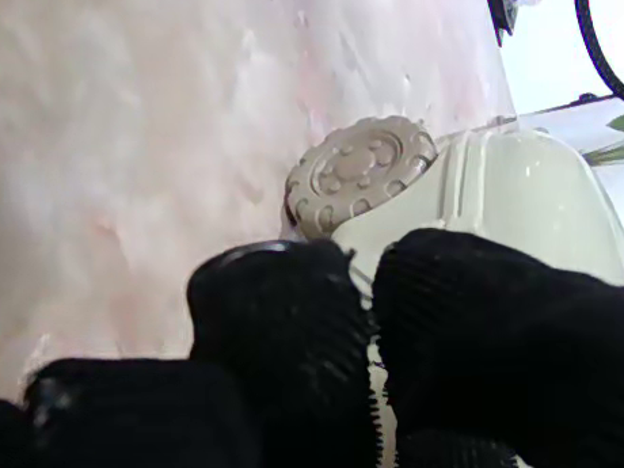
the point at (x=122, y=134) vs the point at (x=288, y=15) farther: point at (x=288, y=15)
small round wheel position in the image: (x=361, y=170)
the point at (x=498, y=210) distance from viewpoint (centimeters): 23.7
